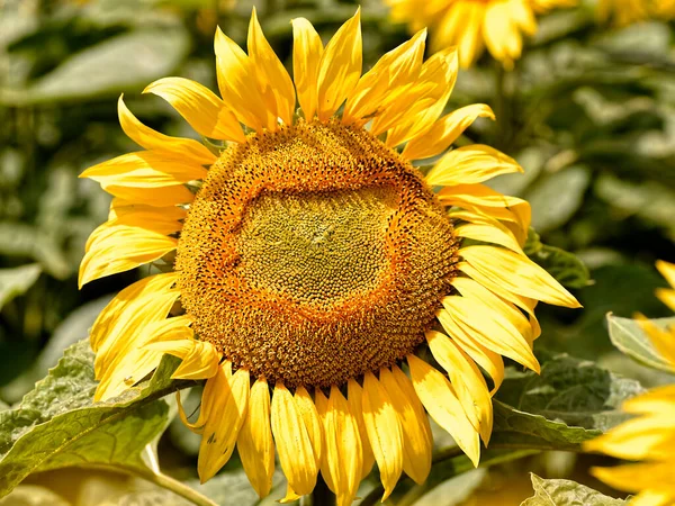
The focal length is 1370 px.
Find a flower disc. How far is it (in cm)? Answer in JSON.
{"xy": [314, 255], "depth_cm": 71.1}
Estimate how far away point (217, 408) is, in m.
0.696
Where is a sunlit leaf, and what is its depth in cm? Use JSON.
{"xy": [557, 262], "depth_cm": 80.3}
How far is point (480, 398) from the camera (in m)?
0.695
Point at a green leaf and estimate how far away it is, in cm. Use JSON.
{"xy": [558, 405], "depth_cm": 77.3}
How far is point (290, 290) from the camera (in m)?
0.706
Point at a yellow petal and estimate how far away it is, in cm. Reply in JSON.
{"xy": [383, 432], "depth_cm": 69.8}
